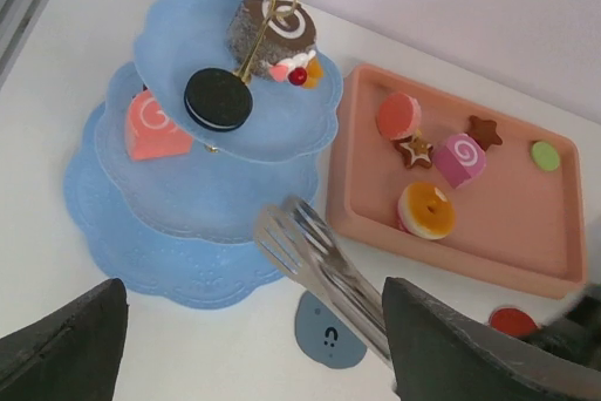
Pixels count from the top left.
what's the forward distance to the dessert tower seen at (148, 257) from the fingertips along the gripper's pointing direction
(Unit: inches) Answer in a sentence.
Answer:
The dessert tower seen at (148, 257) lies ahead of the gripper tips, along the gripper axis, by 8.5 inches.
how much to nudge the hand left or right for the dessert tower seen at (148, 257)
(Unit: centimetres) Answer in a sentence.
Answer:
The side-to-side move that centers the gripper on the dessert tower seen at (148, 257) is 10.9 centimetres left.
